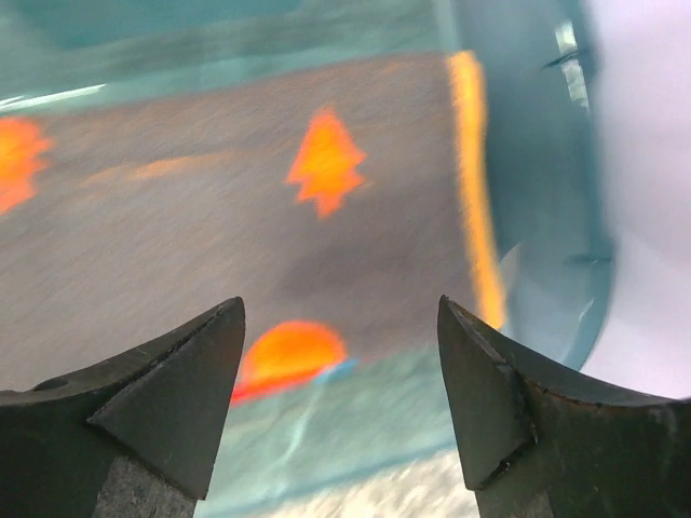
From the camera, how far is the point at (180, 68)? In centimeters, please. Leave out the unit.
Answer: 24
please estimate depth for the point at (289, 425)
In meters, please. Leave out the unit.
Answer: 0.28
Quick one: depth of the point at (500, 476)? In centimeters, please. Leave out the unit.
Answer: 8
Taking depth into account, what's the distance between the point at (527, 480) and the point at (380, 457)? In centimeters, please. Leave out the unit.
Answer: 25
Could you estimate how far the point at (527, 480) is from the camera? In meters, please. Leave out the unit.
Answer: 0.07
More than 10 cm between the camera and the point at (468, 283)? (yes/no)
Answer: yes
